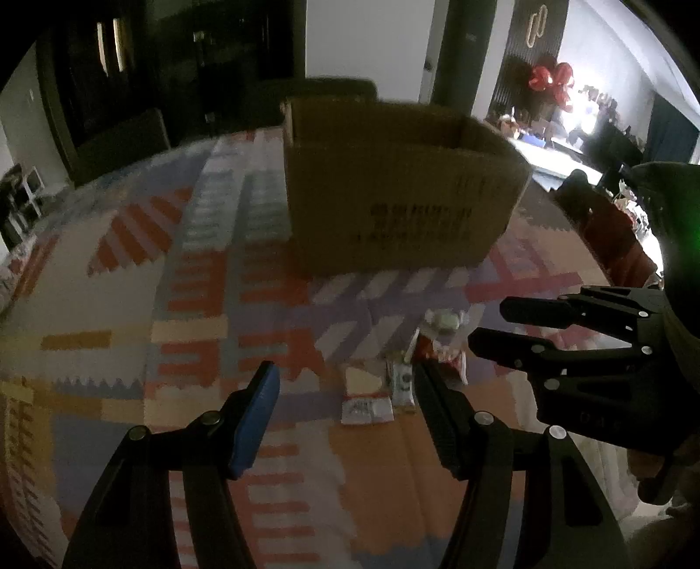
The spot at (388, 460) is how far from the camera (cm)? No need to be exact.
From where the picture was taken, the spot at (388, 460) is about 19 cm away.
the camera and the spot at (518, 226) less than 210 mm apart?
No.
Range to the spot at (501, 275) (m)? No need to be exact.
The spot at (501, 275) lies at roughly 0.31 m from the camera.
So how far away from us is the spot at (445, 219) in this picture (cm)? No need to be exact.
Seen from the camera, the spot at (445, 219) lies at a depth of 24 cm.
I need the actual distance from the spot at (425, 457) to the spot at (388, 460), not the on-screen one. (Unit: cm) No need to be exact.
As the crow flies, the spot at (425, 457) to the spot at (388, 460) is 3 cm.
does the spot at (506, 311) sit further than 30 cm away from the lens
No.
